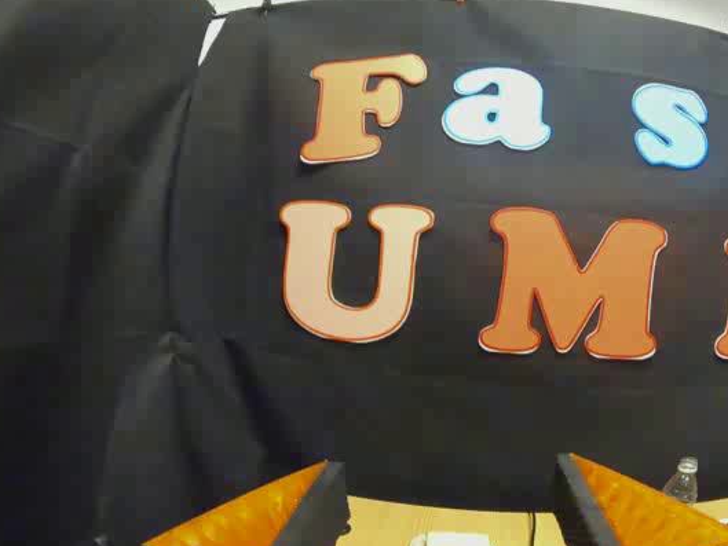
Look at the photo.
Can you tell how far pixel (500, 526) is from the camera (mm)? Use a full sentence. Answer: The distance from the camera to pixel (500, 526) is 638 mm.
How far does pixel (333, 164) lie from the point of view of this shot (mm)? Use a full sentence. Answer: Seen from the camera, pixel (333, 164) lies at a depth of 907 mm.
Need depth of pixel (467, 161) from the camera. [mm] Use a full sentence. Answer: The estimated depth of pixel (467, 161) from the camera is 838 mm.
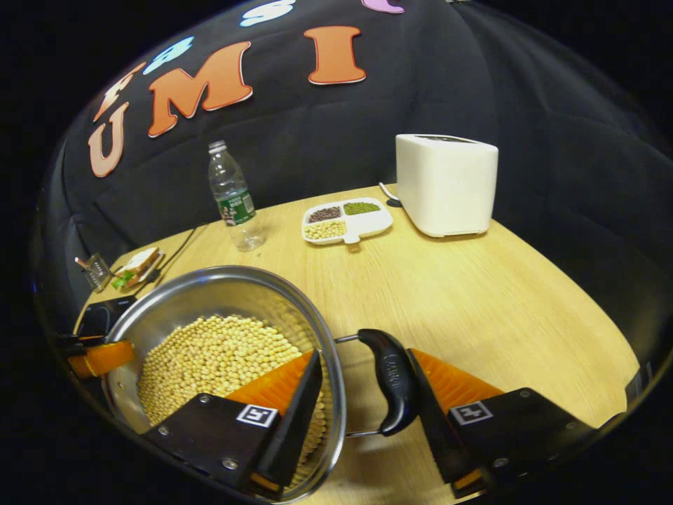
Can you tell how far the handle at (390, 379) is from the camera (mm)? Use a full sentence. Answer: The distance from the camera to the handle at (390, 379) is 99 mm.
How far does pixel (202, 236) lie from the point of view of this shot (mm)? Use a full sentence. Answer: Seen from the camera, pixel (202, 236) lies at a depth of 519 mm.
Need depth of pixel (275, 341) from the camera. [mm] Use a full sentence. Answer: The estimated depth of pixel (275, 341) from the camera is 197 mm.
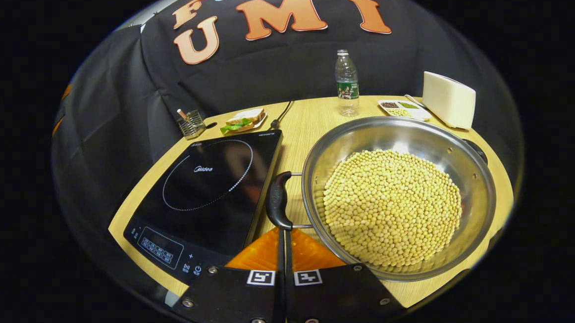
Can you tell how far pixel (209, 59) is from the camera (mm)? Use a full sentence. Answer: The distance from the camera to pixel (209, 59) is 555 mm.
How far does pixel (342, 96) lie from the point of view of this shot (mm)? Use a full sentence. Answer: Seen from the camera, pixel (342, 96) lies at a depth of 400 mm.
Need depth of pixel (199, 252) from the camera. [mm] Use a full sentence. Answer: The estimated depth of pixel (199, 252) from the camera is 132 mm.
